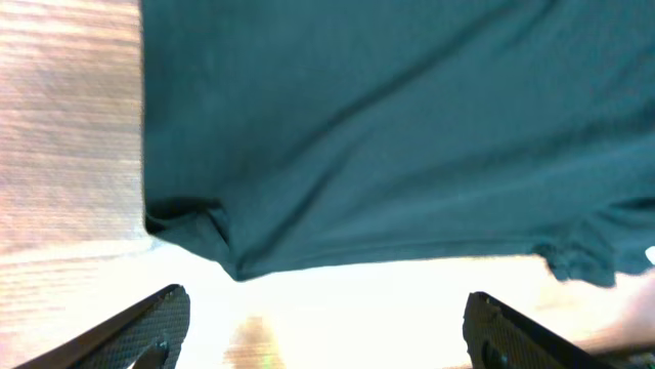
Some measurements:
Should the end effector go left or right so it's aligned with the garment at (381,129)?
Answer: right
Depth reading at the garment?
Answer: ~10.2 in
